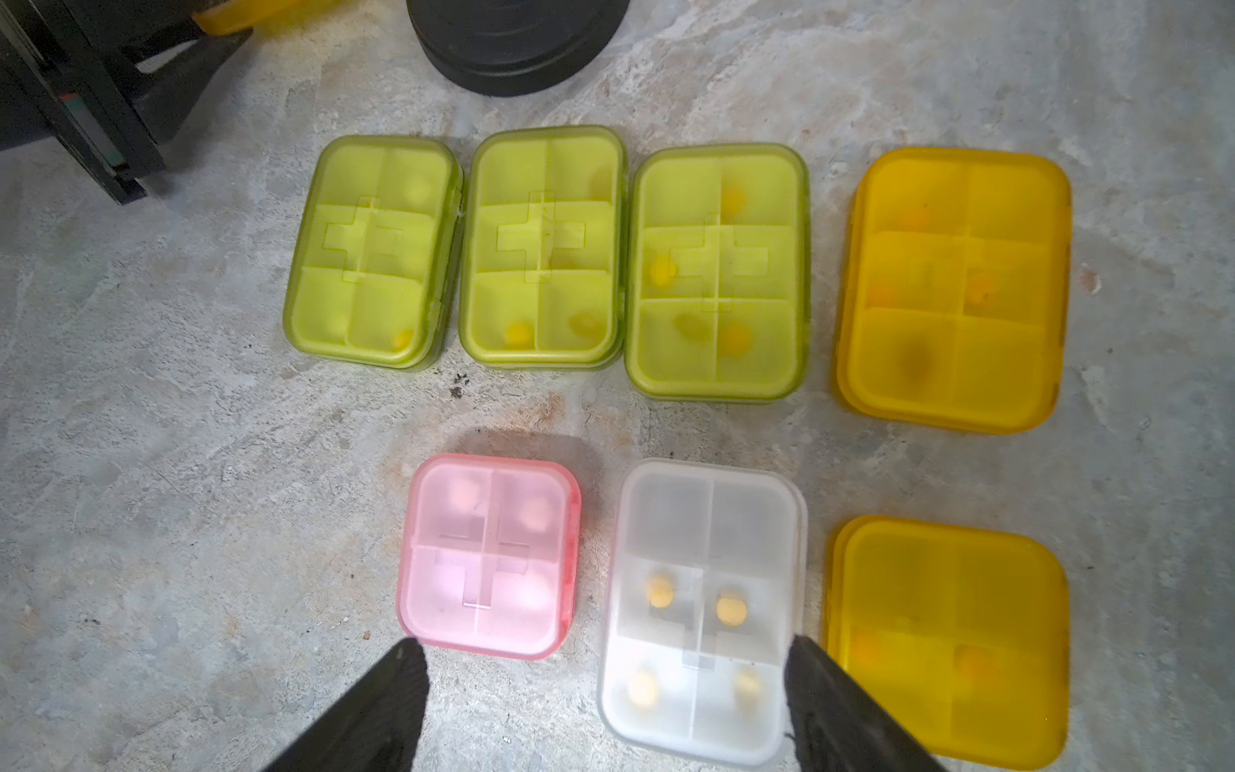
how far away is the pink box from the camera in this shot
17.2 cm
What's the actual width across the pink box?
7.0 cm
